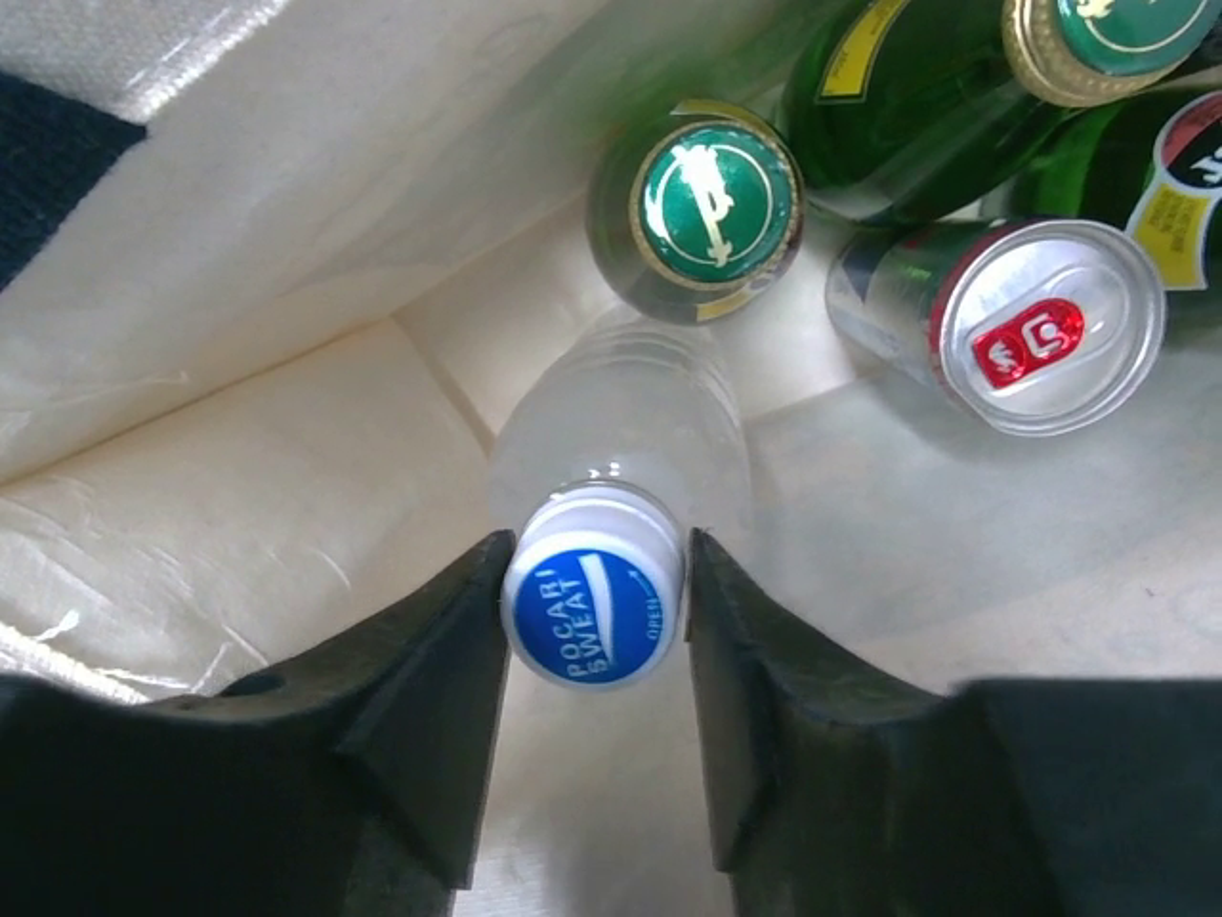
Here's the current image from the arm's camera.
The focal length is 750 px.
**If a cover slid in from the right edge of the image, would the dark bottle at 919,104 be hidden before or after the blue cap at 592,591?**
before

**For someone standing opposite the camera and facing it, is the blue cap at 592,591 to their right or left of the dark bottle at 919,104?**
right

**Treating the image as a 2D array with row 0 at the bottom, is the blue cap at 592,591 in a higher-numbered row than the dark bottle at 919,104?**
no

